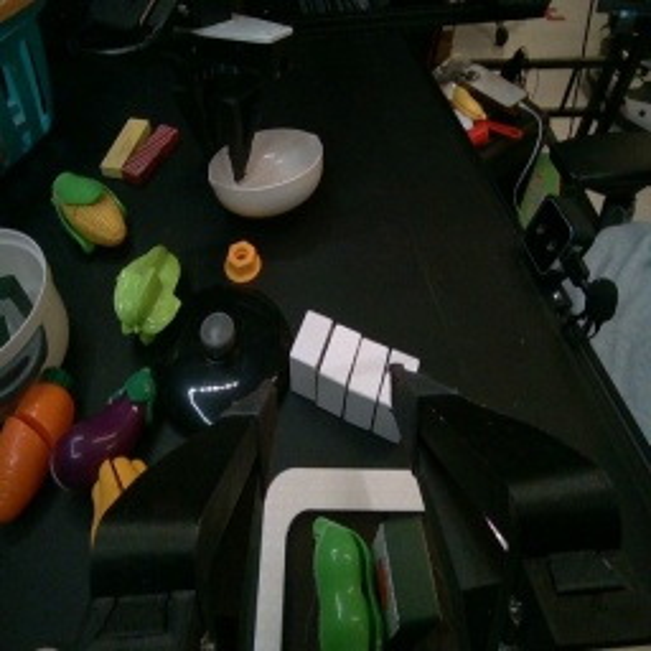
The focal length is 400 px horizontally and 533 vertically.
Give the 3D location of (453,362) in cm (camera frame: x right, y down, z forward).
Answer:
(11.2, 2.3, 35.3)

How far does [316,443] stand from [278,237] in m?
0.179

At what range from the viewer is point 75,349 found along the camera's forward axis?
1.149ft

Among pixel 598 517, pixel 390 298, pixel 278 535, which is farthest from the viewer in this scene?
pixel 390 298

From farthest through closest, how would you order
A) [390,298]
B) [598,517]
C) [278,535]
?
[390,298], [278,535], [598,517]

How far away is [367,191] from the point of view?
1.502ft

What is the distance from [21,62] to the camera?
42.5 centimetres

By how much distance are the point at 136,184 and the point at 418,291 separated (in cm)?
32.6

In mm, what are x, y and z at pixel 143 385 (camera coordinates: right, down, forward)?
(-137, 32, 297)

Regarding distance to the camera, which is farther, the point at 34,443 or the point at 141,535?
the point at 34,443

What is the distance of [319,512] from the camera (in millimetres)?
280

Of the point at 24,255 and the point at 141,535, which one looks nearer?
the point at 141,535

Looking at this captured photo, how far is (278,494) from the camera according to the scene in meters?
0.283

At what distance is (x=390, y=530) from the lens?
0.727ft

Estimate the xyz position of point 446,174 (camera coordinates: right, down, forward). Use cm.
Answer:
(14.3, -13.9, 47.8)

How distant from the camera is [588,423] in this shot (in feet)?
1.076

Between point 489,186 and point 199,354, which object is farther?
point 489,186

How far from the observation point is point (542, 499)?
6.5cm

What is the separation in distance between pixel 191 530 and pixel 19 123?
538 mm

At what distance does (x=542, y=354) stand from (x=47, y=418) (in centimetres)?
40.4

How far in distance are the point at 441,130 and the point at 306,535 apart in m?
0.423

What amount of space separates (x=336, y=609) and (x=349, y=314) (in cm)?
20.9

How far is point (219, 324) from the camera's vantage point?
30.0 cm
